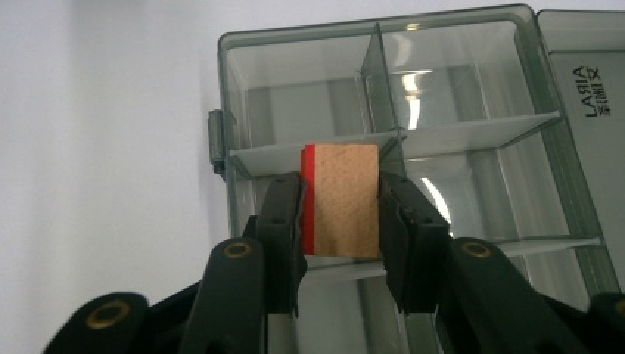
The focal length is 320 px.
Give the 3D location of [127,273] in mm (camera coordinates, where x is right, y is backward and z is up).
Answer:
(-85, -147, -45)

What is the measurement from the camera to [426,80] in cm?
16.8

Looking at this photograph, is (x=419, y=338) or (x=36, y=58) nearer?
(x=419, y=338)

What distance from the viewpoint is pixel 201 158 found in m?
0.159

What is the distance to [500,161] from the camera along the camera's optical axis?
0.520ft

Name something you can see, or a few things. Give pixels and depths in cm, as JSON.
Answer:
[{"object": "wooden block", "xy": [341, 199], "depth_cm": 8.5}]

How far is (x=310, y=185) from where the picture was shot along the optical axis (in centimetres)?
8.6

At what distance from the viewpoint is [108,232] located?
0.151 meters

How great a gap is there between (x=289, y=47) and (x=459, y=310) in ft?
0.371

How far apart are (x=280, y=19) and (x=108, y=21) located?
9.4cm

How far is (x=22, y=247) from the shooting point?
5.85 inches

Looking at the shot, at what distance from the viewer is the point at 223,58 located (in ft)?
0.408

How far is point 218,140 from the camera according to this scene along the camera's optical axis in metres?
0.126

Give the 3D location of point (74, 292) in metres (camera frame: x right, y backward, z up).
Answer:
(-0.108, -0.145, -0.053)

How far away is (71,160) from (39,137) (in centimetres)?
2.1

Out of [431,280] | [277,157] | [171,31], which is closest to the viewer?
[431,280]

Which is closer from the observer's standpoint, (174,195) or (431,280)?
(431,280)

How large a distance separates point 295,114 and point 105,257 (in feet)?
0.371
